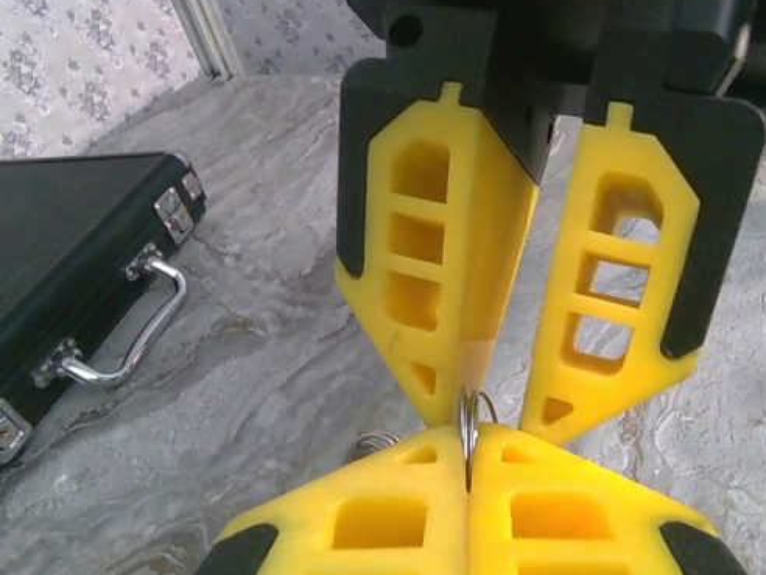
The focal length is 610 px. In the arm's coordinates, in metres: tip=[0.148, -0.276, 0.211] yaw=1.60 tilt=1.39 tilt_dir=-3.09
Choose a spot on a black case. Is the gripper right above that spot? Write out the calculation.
Black case: at (49, 234)
Spot straight below the gripper: below the image
Offset right in the image ~ -0.317 m
Offset up in the image ~ 0.290 m
Image right, in the arm's axes = (cos(yaw), sin(yaw)) = (cos(1.60), sin(1.60)) = (-0.029, 1.000)
Image up, in the arm's axes = (-sin(yaw), cos(yaw)) = (-1.000, -0.029)
Move = offset right * image right + offset up * image up = -0.317 * (-0.029, 1.000) + 0.290 * (-1.000, -0.029) = (-0.281, -0.325) m
New position = tip + move = (0.148, -0.276) + (-0.281, -0.325) = (-0.133, -0.601) m
Distance to move = sqrt((-0.281)**2 + (-0.325)**2) = 0.430 m
Lined up (within 0.02 m)? 0.430 >= 0.02, so no
